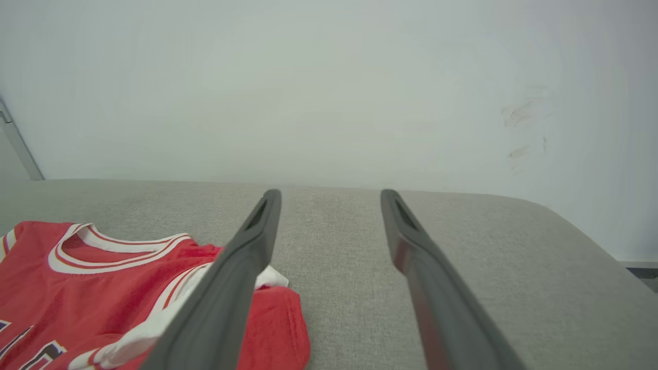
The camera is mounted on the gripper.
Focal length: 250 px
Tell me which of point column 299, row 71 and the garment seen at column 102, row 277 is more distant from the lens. point column 299, row 71
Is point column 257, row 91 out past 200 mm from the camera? yes
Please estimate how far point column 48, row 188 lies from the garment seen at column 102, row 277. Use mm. 405 mm
